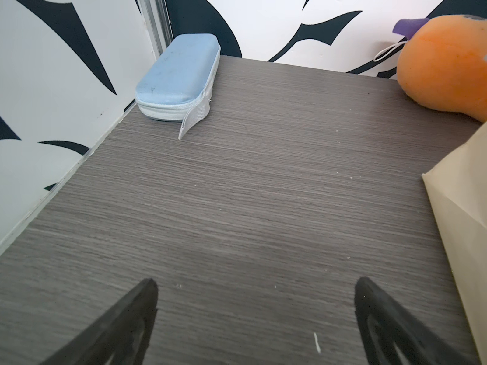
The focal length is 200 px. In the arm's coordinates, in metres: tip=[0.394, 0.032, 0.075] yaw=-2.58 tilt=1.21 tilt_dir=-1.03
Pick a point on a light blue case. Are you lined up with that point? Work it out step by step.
Light blue case: at (178, 75)
Where the gripper would land if lowered vertically: (247, 316)
Gap right in the image ≈ -0.092 m
Gap up in the image ≈ 0.234 m
Image right, in the arm's axes = (cos(yaw), sin(yaw)) = (cos(-2.58), sin(-2.58)) = (-0.846, -0.533)
Image up, in the arm's axes = (-sin(yaw), cos(yaw)) = (0.533, -0.846)
Move = gap right × image right + gap up × image up = -0.092 × (-0.846, -0.533) + 0.234 × (0.533, -0.846) = (0.203, -0.149) m
Goal = tip + move = (0.394, 0.032) + (0.203, -0.149) = (0.597, -0.117) m
Distance to move = √(0.203² + (-0.149)²) = 0.252 m
Lined up (within 0.02 m)? 0.252 ≥ 0.02, so no
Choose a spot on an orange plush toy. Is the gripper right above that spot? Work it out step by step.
Orange plush toy: at (453, 60)
Where the gripper would land if lowered vertically: (247, 316)
Gap right in the image ≈ 0.231 m
Gap up in the image ≈ 0.222 m
Image right, in the arm's axes = (cos(yaw), sin(yaw)) = (cos(-2.58), sin(-2.58)) = (-0.846, -0.533)
Image up, in the arm's axes = (-sin(yaw), cos(yaw)) = (0.533, -0.846)
Move = gap right × image right + gap up × image up = 0.231 × (-0.846, -0.533) + 0.222 × (0.533, -0.846) = (-0.077, -0.311) m
Goal = tip + move = (0.394, 0.032) + (-0.077, -0.311) = (0.317, -0.279) m
Distance to move = √((-0.077)² + (-0.311)²) = 0.320 m
Lined up (within 0.02 m)? 0.320 ≥ 0.02, so no
